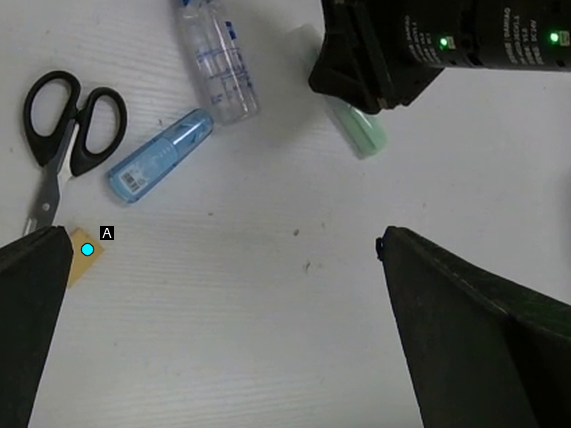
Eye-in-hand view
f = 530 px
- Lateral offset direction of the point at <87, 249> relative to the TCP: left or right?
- The point at <87, 249> is positioned to the gripper's left.
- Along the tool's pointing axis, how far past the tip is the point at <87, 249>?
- The forward offset of the point at <87, 249> from the gripper's fingertips along the gripper's pointing direction is 9.1 cm.
